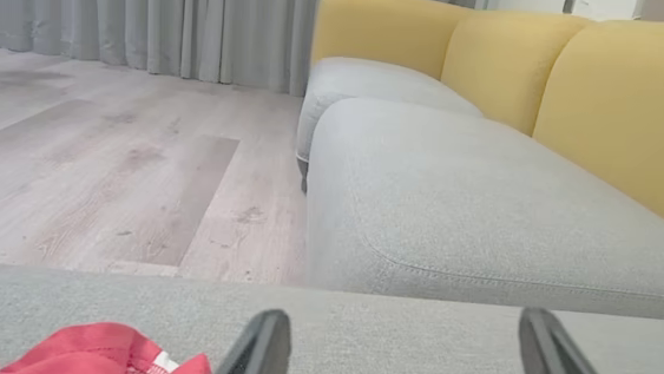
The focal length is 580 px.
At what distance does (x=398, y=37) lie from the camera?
274.2 cm

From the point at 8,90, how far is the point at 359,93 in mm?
1647

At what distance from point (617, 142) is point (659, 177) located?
7.79 inches

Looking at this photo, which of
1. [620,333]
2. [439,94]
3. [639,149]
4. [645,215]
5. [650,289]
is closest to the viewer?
[620,333]

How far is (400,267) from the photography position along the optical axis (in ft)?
1.977

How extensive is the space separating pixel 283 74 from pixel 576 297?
3183mm

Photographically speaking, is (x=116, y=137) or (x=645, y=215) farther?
(x=116, y=137)

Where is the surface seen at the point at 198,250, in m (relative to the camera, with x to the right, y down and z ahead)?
(-0.296, 0.146, 1.332)

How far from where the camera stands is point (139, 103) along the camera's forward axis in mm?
2707

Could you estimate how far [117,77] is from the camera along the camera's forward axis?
323.7 centimetres

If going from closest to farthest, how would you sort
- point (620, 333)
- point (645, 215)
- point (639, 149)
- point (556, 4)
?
point (620, 333) < point (645, 215) < point (639, 149) < point (556, 4)

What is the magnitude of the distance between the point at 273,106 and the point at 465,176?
7.831ft

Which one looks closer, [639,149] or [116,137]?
[639,149]

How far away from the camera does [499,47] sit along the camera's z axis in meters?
2.012

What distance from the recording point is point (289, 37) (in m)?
3.584

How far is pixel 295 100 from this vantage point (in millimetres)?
3456

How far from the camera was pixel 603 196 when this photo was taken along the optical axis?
92.0cm

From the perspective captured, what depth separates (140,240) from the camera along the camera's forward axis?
1338 millimetres

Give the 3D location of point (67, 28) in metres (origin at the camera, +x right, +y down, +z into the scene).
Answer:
(-1.444, -0.853, 3.522)

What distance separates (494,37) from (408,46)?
701mm

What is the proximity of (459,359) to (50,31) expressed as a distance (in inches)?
145.62

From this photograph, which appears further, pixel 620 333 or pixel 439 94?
pixel 439 94

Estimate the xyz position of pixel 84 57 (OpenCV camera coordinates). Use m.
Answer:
(-1.381, -0.711, 3.567)
